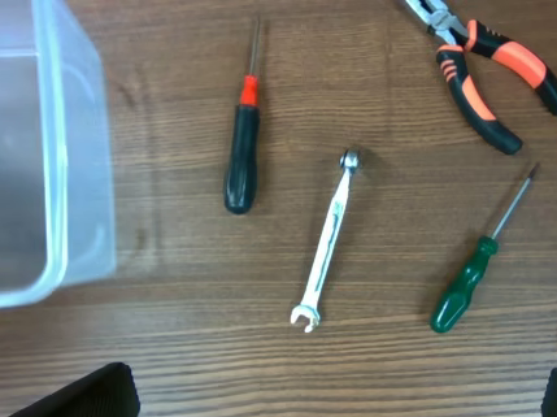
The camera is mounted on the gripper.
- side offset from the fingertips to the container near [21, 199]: left by 9 inches
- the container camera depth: 12 inches
